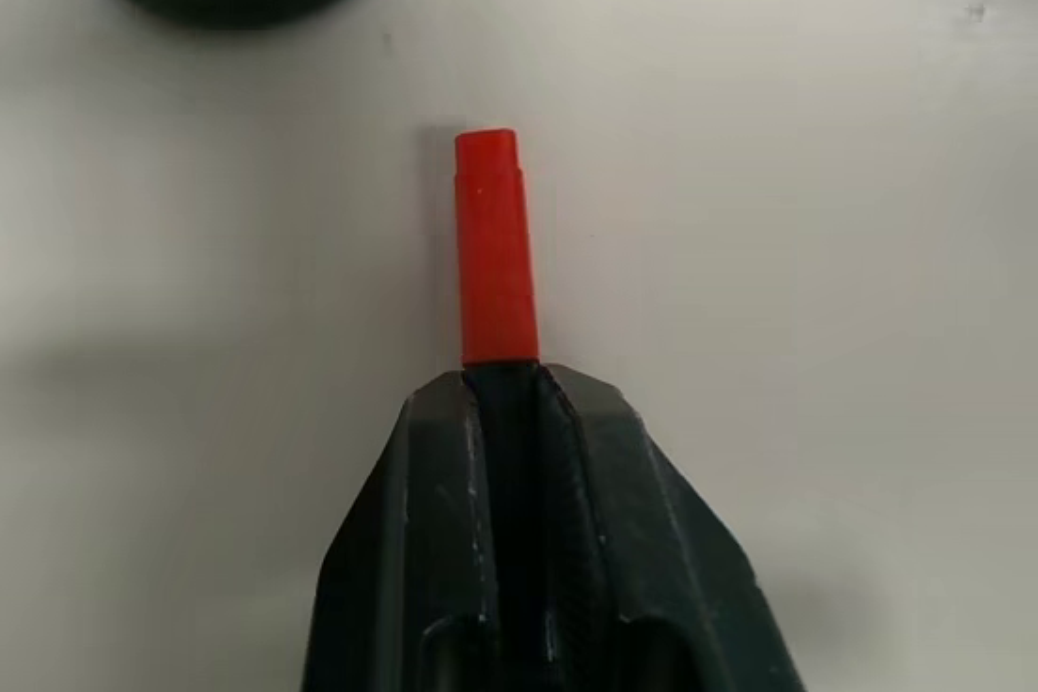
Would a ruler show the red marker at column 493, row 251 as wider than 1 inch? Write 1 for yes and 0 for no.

0

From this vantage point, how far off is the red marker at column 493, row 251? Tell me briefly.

Around 4.1 inches.

